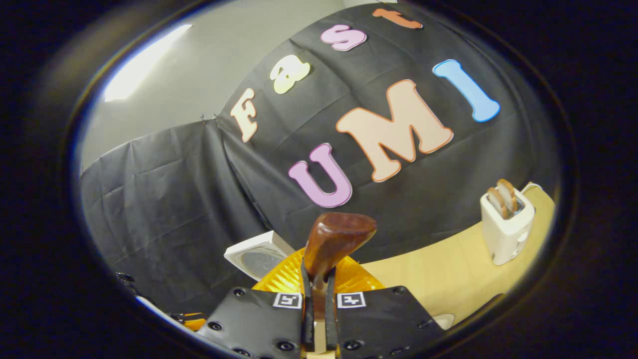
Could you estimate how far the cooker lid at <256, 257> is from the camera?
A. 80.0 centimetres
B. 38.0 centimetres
B
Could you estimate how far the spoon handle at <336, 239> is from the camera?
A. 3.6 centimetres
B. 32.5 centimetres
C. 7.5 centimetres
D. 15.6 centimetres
C
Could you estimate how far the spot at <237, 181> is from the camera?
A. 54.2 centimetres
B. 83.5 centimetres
B
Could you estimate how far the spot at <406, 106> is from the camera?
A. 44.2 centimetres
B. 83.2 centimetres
A
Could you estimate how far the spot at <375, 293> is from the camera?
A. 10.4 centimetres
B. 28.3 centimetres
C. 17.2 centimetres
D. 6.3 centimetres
D
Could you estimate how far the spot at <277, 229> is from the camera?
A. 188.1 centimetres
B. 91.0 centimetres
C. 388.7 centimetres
B
